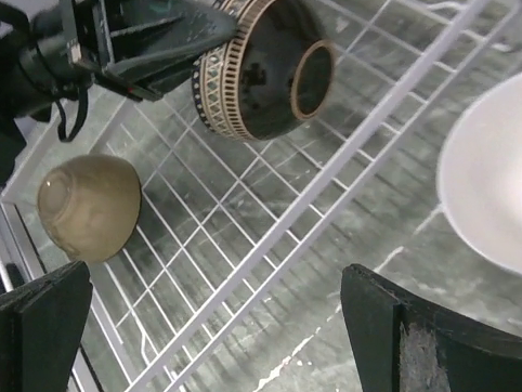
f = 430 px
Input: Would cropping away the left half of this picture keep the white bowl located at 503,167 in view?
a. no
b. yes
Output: b
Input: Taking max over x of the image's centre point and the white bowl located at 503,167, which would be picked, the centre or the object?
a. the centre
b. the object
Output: b
